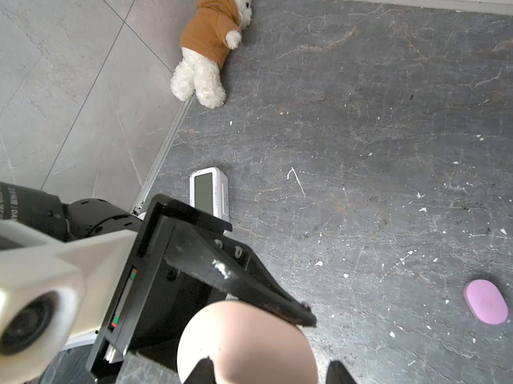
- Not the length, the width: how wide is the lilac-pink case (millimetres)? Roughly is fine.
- Best guess: 45 mm.
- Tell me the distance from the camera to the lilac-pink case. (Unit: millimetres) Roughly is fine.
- Approximately 375 mm.
